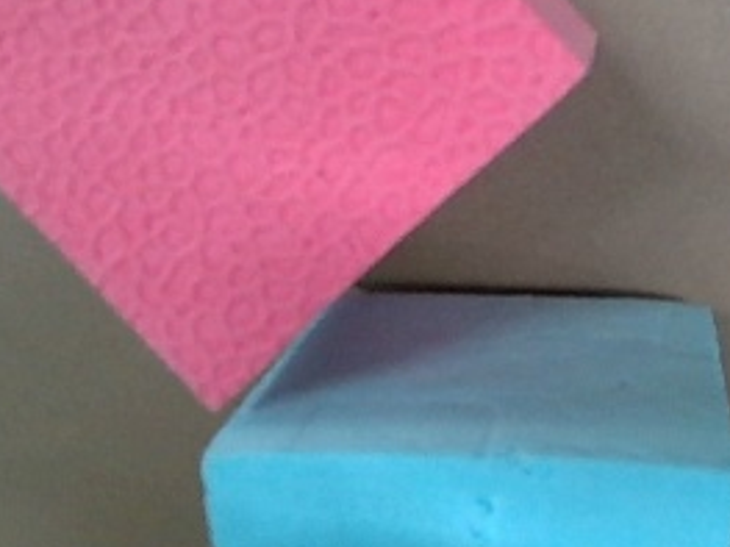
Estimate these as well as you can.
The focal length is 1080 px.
In the depth comparison of the spot at (548, 415) and the spot at (614, 70), the closer one is the spot at (548, 415).
Along the camera's viewing axis, the spot at (398, 95) is 12 cm out.
The range from the camera to the spot at (20, 43) is 12 cm.
